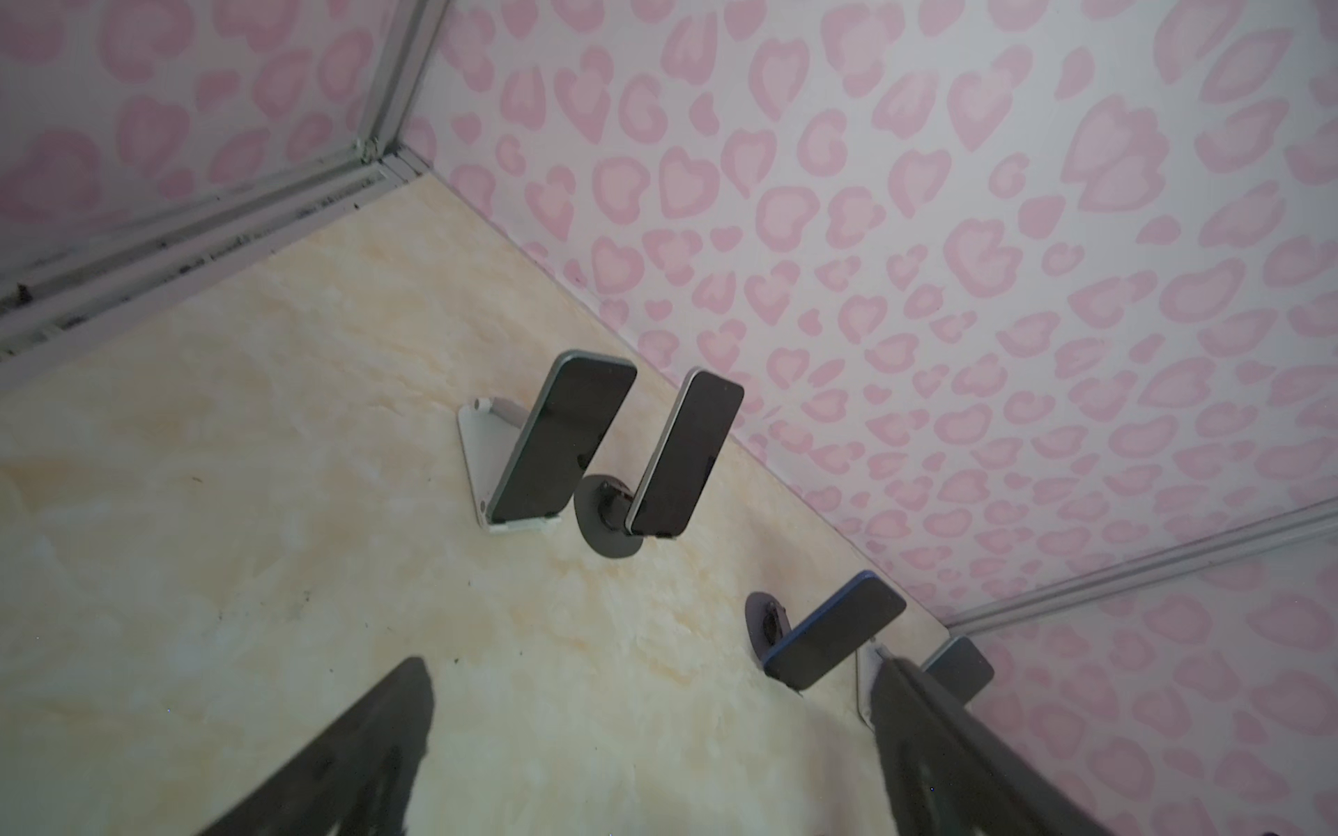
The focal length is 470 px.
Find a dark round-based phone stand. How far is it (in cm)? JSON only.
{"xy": [601, 500], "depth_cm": 46.2}
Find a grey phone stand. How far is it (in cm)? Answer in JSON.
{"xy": [495, 416], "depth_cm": 41.8}
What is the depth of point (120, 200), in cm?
33.7
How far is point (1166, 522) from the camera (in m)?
0.707
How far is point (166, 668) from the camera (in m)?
0.225
